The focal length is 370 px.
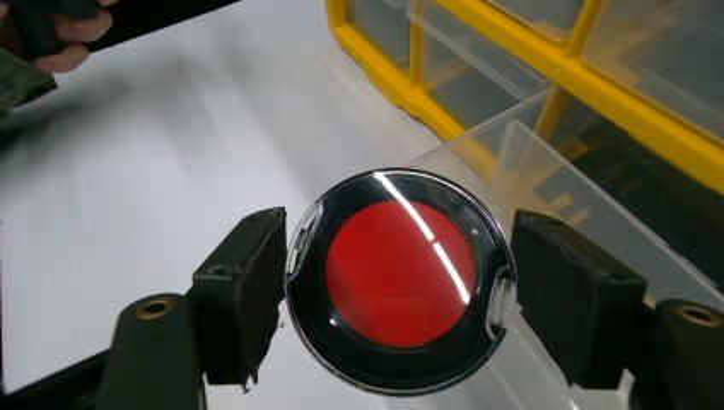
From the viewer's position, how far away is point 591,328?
0.07m

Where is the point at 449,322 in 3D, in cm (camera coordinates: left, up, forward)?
(-1.9, -2.6, 8.2)

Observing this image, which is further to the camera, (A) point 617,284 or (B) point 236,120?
(B) point 236,120

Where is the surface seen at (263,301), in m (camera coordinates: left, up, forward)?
(0.020, -0.020, 0.077)

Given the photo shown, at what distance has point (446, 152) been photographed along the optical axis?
17.9 cm

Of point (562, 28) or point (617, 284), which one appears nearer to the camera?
point (617, 284)

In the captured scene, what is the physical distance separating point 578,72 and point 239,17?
16.35 inches

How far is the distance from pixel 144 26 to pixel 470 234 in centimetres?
53.5

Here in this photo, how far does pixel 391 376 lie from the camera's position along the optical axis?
0.08 meters

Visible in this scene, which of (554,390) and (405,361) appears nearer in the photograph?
(405,361)

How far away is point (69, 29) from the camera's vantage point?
11.62 inches

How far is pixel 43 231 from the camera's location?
0.986 feet

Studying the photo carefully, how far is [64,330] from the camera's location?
0.824 feet

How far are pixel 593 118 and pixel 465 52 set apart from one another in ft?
0.27

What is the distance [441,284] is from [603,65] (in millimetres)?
143

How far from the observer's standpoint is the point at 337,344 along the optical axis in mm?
82

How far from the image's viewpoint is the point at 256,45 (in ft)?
1.38

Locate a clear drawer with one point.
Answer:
[547,171]

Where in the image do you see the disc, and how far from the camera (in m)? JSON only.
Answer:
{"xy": [400, 277], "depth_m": 0.085}
